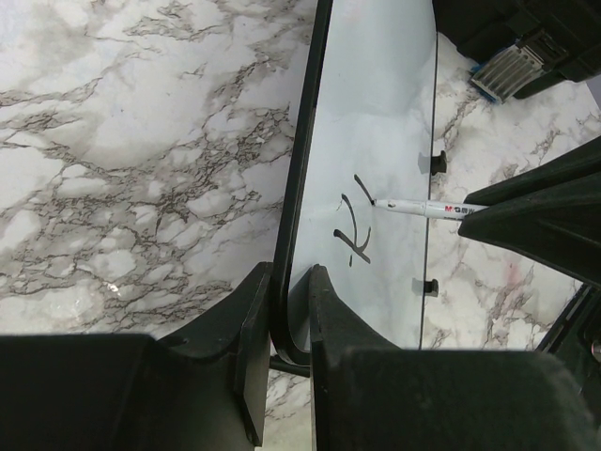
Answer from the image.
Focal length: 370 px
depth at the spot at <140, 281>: 11.7 inches.
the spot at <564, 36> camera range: 17.1 inches.
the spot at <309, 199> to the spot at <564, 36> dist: 18.8 inches.
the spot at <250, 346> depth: 3.2 inches.
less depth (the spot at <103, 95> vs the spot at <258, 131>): The spot at <103, 95>.
